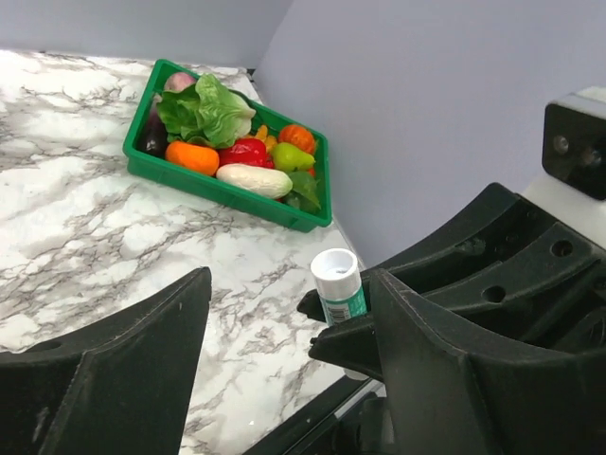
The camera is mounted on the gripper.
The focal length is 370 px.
In this picture, how far from the camera is the point at <442, 371> in cm?

7.1

Work out which of the point at <331, 283> and the point at <16, 165> is closer to the camera.

point at <331, 283>

Determine whether the point at <457, 63> or the point at <64, 285> is closer to the camera.

point at <64, 285>

I'd like the distance from the camera to the point at <389, 434>. (in cm)

45.0

Based on this photo, what's the distance between the point at <457, 63> and the point at <442, 371> in cm?

65.4

